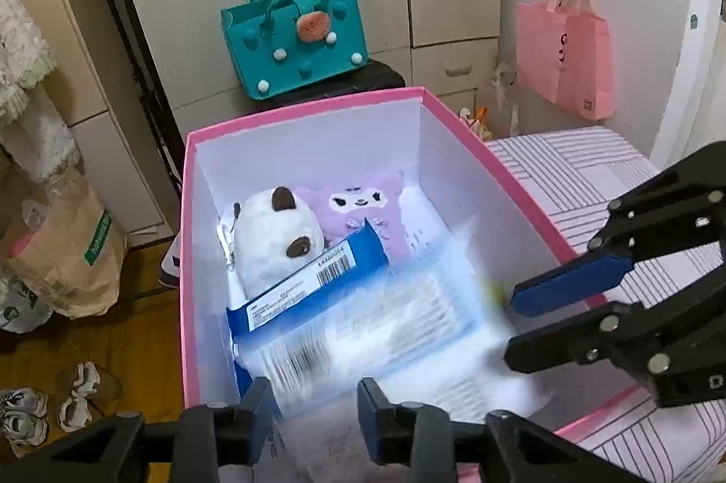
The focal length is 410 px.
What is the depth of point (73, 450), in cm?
7.5
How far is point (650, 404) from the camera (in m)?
0.224
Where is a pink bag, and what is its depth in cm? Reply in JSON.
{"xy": [562, 43], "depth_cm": 75.5}
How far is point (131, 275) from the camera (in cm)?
134.2
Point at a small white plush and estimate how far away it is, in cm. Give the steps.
Pixel: (278, 236)
Endpoints: (234, 256), (316, 216)
Apparent size = sqrt((316 - 234)**2 + (256 - 216)**2) = 91 px
Physical size ~ 6.7 cm
Depth = focal length * physical size / apparent size = 410 * 6.7 / 91 = 30.2 cm
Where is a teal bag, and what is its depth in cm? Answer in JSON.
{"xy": [291, 41], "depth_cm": 76.6}
